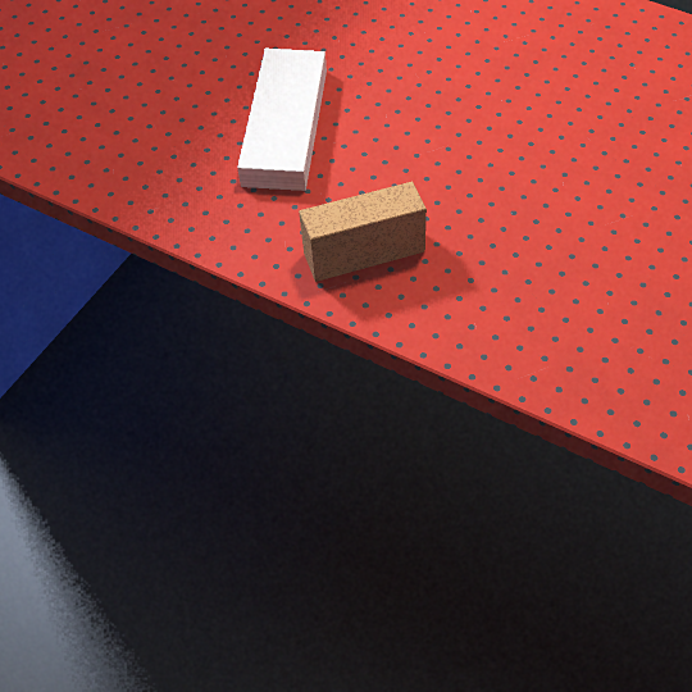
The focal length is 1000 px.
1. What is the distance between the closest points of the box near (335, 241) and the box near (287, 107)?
7.4 cm
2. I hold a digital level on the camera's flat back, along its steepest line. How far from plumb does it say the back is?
55 deg
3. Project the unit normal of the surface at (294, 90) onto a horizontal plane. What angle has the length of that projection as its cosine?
90 deg
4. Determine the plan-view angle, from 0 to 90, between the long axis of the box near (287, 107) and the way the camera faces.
10 deg
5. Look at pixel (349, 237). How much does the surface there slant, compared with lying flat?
90 deg
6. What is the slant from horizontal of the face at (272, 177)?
90 deg
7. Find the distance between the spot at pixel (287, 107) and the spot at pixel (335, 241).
19.9 cm
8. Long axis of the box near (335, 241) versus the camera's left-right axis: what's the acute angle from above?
18 deg
